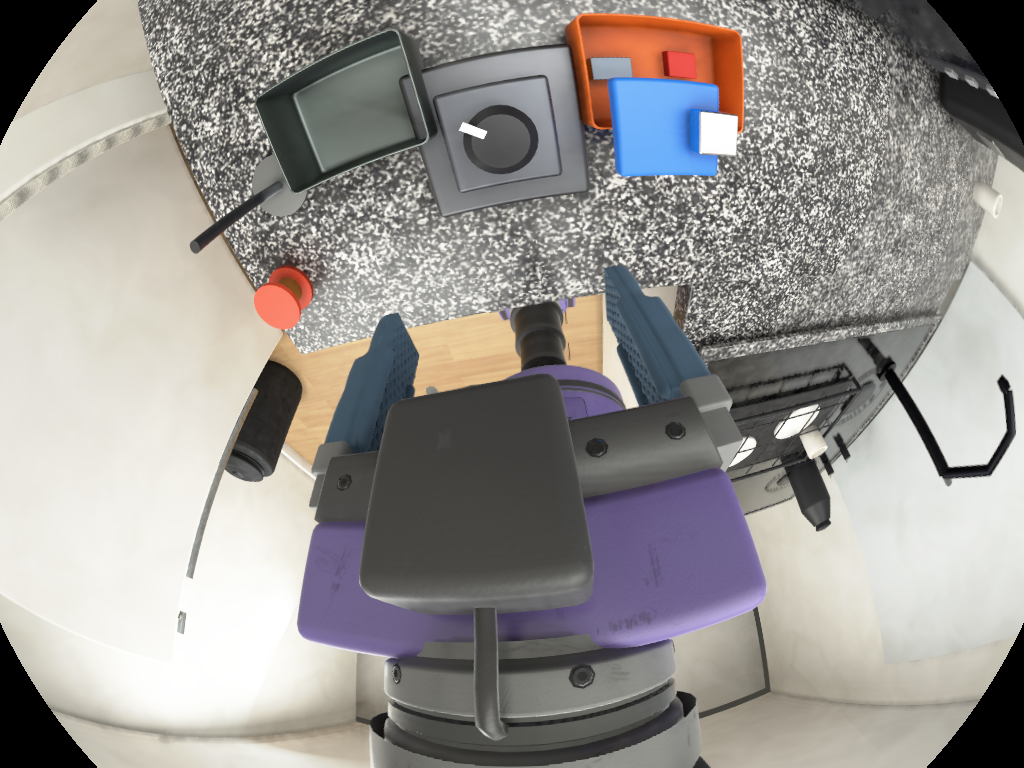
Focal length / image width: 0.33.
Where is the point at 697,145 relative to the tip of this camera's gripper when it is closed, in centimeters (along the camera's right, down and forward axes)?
(17.2, -18.3, 6.9)

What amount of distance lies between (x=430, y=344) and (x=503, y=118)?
1.68m

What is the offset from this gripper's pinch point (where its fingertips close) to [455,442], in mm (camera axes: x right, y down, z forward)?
(-5, 42, -105)

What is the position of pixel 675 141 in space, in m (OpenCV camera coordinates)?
(0.153, -0.227, 0.236)

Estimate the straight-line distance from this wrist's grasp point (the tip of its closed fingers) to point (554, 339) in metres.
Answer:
0.75

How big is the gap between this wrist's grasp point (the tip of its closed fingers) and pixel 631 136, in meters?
0.24

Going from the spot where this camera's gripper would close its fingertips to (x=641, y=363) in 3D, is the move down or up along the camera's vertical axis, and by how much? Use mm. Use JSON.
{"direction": "down", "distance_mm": 26}

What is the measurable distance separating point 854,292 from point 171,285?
7.813 feet

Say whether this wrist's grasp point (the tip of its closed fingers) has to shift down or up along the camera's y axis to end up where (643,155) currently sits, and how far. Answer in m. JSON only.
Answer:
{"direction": "up", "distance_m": 0.179}

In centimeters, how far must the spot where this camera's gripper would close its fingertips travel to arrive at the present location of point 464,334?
169.3

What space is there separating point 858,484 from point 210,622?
434.0cm

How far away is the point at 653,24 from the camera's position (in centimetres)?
20.6

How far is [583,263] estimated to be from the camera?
0.50m

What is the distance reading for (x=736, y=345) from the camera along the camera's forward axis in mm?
633

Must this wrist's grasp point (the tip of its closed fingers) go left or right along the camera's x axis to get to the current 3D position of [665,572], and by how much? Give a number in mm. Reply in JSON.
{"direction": "right", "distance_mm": 29}

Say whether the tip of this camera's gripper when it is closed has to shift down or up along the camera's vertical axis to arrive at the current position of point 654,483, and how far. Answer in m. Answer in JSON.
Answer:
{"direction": "down", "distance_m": 0.053}

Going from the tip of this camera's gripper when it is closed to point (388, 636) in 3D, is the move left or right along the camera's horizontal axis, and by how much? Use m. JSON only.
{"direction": "left", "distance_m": 0.019}

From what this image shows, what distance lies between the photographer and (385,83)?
0.913 ft

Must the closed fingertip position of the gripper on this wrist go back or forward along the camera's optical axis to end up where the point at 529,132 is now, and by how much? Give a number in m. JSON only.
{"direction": "forward", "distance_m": 0.087}

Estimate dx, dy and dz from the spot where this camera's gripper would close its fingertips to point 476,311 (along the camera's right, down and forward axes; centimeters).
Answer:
(-5.6, -8.8, 40.5)
